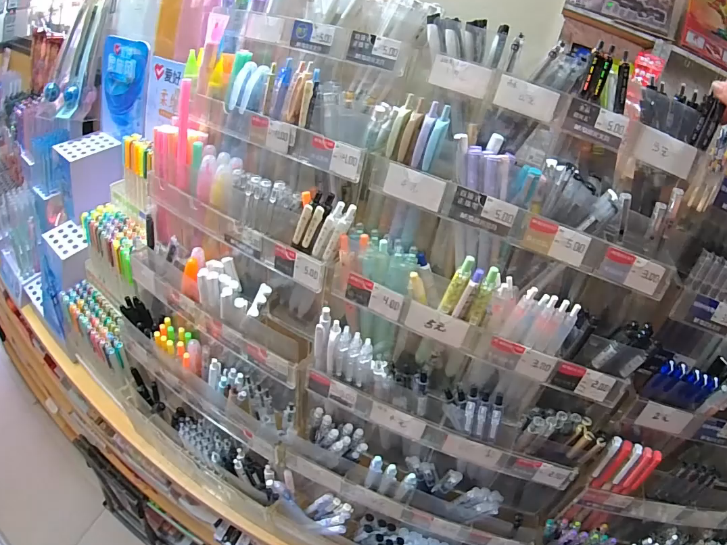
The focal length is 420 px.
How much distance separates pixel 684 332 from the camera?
11.85 inches

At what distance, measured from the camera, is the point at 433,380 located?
0.42 m

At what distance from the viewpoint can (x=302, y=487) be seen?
1.548 feet

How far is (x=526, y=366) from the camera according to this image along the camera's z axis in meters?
0.33

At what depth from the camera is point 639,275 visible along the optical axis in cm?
29.3

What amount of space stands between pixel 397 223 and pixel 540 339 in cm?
16.9

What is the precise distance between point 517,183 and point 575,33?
177.0 centimetres

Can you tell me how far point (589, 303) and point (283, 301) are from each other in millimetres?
311

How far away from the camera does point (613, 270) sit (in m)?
0.30

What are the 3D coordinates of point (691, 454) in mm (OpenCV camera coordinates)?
(339, 222, 323)

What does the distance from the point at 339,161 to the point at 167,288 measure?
0.27 metres

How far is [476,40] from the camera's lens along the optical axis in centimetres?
32.3

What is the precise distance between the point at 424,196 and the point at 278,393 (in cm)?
28.7

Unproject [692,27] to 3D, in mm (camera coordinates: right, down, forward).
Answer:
(1295, -1021, 1089)

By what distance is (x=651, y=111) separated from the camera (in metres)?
0.27

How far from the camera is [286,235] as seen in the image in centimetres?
41.5

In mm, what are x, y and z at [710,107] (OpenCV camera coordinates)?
(282, -136, 237)

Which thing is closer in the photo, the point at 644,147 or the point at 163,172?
the point at 644,147

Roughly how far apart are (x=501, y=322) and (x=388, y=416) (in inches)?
5.75

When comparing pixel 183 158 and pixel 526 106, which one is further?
pixel 183 158
